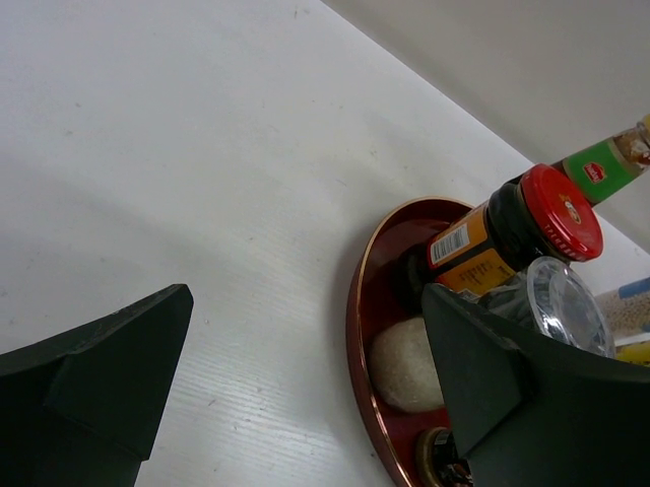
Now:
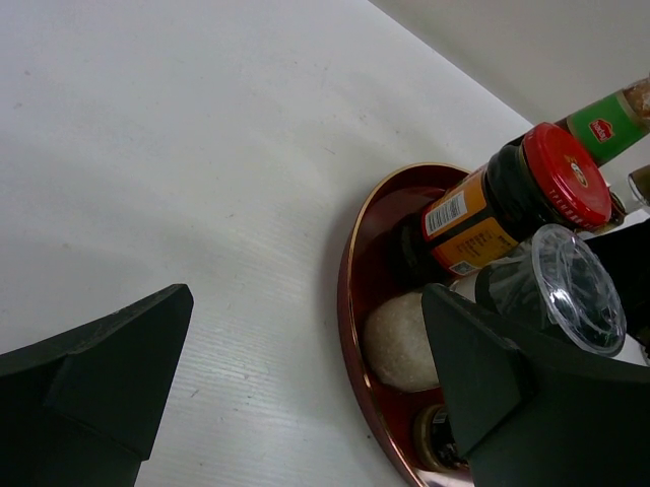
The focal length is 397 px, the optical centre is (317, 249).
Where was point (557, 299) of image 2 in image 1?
[549, 325]
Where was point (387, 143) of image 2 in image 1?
[396, 177]
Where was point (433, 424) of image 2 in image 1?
[434, 446]
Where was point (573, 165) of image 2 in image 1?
[567, 204]
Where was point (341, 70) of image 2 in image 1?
[355, 109]
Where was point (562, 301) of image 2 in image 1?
[554, 327]
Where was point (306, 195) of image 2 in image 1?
[319, 223]
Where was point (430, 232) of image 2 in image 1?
[434, 261]
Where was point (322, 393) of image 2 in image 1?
[329, 409]
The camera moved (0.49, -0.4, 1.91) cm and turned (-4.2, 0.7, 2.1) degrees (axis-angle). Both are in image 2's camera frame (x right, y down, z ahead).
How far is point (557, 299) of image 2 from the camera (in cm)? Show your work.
In image 1: (549, 325)
Lens distortion: small
Without the rotation = (549, 325) rotated by (4.2, -0.7, -2.1) degrees = (542, 287)
Parallax in x = 542 - 557 = -15 px
Pixels from centre = 542 - 317 = 225 px
Depth = (focal length · move right - pixels from centre · move ahead) / parallax = (397 · 0.49 - 225 · 1.91) / (-15) = (194.53 - 429.75) / (-15) = -235.22 / (-15) = 15.7 cm
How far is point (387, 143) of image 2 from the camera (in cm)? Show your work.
In image 1: (396, 177)
Lens distortion: small
Without the rotation = (396, 177) rotated by (4.2, -0.7, -2.1) degrees = (389, 144)
Parallax in x = 389 - 387 = 2 px, too small to triangulate
Estimated depth ≈ 37.6 cm
